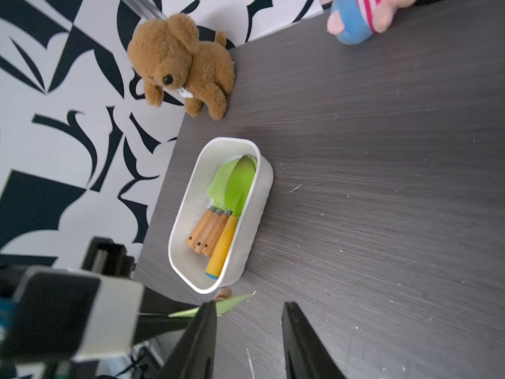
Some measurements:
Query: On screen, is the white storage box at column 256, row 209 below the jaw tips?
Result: no
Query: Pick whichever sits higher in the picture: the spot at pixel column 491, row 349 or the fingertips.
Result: the fingertips
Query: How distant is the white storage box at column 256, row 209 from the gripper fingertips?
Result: 0.245 m
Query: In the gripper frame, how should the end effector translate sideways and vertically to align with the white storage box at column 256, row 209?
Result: right by 0.002 m, down by 0.088 m
